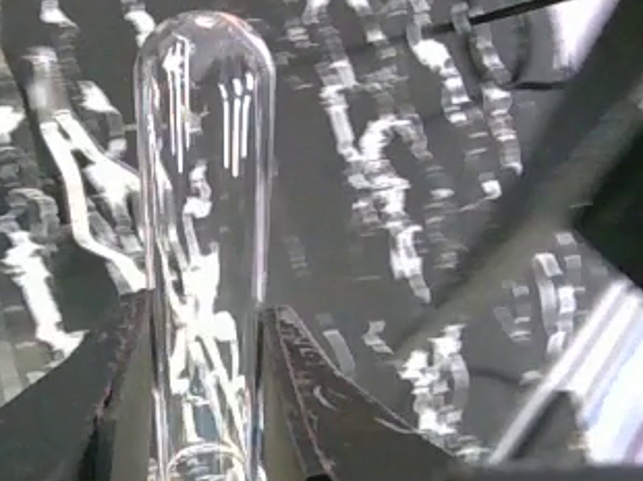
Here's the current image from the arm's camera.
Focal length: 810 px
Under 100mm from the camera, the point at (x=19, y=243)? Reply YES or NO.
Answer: NO
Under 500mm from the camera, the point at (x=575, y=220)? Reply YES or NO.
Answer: YES
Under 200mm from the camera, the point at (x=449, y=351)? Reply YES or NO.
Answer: NO
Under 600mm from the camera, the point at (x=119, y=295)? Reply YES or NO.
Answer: YES
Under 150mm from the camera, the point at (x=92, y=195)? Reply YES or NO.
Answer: NO
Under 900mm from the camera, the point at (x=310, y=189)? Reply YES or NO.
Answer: YES
